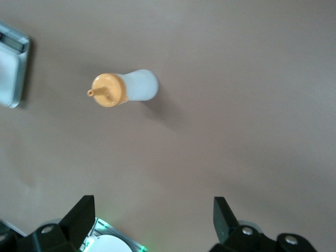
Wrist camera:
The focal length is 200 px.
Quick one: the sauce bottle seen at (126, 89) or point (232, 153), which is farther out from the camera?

point (232, 153)

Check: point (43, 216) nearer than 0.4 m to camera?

no

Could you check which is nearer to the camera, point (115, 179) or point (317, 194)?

point (317, 194)

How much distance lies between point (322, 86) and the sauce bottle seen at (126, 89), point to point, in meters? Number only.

0.358

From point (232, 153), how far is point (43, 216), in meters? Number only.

0.659

